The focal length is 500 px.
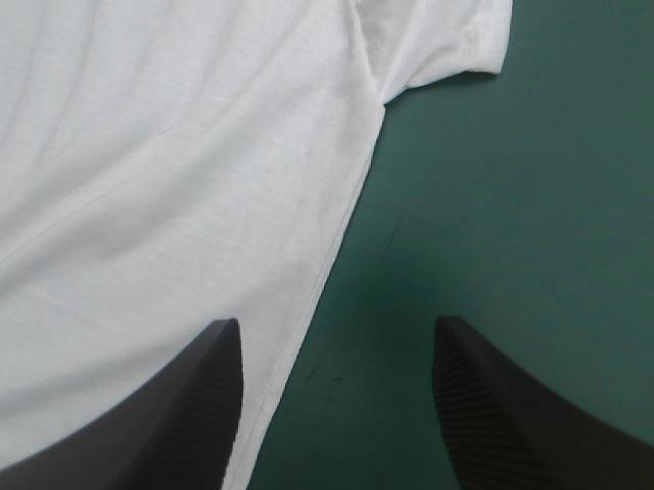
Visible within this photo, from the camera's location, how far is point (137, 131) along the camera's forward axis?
29.1 cm

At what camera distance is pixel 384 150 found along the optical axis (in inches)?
10.79

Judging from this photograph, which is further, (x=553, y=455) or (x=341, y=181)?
(x=341, y=181)

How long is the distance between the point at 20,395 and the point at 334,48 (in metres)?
0.258

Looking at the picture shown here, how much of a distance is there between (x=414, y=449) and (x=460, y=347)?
182 mm

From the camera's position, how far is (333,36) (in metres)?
0.283

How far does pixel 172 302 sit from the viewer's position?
0.276 metres

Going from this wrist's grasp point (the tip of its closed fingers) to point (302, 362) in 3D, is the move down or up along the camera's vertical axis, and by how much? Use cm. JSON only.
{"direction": "down", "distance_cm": 4.3}

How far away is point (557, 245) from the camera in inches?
10.14

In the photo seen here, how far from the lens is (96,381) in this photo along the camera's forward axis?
10.88 inches

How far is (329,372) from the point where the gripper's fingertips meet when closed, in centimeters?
15.1

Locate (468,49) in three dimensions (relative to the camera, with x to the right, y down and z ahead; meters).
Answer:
(0.076, -0.092, 0.272)

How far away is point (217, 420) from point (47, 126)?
0.260 meters

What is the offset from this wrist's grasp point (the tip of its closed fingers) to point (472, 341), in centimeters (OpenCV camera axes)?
(2.8, -0.8, -2.0)

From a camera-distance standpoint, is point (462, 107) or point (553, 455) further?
point (462, 107)

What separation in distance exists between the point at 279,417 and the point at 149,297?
3.76 inches

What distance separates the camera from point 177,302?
27.6cm

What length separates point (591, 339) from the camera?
9.90 inches

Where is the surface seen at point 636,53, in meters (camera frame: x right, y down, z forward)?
(0.159, -0.086, 0.261)

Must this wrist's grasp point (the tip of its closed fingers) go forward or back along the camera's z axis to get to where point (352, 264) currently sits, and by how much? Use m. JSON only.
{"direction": "forward", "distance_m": 0.147}

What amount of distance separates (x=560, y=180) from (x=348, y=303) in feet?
0.414

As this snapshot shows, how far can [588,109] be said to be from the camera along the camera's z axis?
0.262 meters

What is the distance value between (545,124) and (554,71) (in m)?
0.028

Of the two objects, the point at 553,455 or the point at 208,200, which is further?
the point at 208,200

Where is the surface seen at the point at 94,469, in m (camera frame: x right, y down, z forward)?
(-0.029, 0.031, 0.064)
